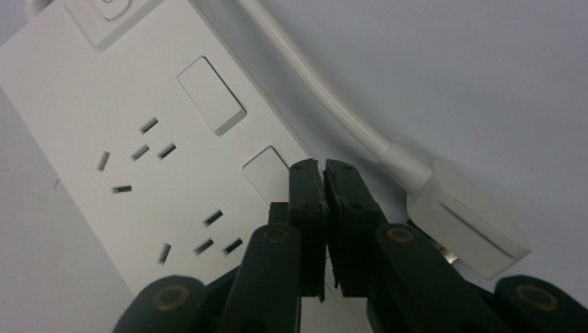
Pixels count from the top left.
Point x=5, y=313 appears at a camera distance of 15.1 cm.
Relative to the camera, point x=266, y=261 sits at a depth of 6.1 cm.
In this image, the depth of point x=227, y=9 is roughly 14.6 cm.
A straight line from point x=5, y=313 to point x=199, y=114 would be 14.2 cm long.
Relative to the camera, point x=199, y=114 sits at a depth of 11.8 cm.
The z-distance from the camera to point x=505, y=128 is 12.9 cm.
